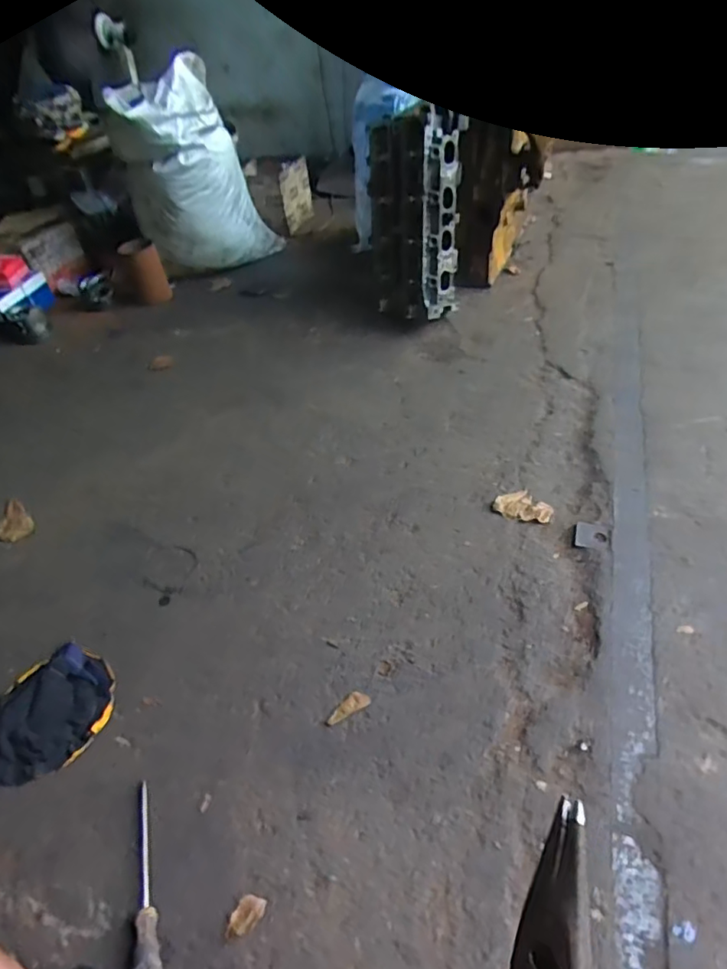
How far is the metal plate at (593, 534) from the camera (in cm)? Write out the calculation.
Edge pixels: (572, 536), (609, 536)
Real size ~ 5.7 cm
Size in the image = 609 - 572 = 37 px
Focal length ~ 570 px
Depth = focal length * real size / size in the image = 570 * 5.7 / 37 = 87.8 cm
